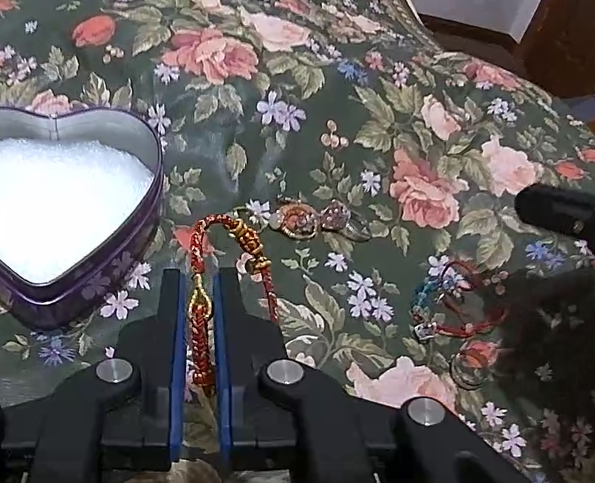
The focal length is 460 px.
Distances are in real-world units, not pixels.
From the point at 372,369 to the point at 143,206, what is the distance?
121 mm

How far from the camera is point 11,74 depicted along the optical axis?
0.22 metres

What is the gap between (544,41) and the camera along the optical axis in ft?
6.08

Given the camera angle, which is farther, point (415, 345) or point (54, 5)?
point (54, 5)

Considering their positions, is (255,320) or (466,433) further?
(255,320)

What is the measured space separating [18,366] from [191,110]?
16.2cm

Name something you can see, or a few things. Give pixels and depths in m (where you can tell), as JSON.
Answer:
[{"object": "red-and-gold braided bracelet", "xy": [201, 321]}, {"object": "heart-shaped tin", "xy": [52, 203], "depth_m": 0.166}]

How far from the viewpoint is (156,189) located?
0.18m

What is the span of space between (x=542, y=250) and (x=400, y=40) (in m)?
0.47

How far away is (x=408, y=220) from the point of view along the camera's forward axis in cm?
26.8

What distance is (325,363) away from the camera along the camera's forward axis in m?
0.19

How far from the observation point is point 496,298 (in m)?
0.24

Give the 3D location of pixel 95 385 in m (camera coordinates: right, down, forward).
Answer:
(-0.035, 0.027, 0.073)

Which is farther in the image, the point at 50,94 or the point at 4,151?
the point at 50,94

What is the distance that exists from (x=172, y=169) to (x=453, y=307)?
0.17 meters

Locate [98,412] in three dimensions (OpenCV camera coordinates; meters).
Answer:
(-0.032, 0.030, 0.068)

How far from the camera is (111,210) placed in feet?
0.56

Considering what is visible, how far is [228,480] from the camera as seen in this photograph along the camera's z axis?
0.480ft
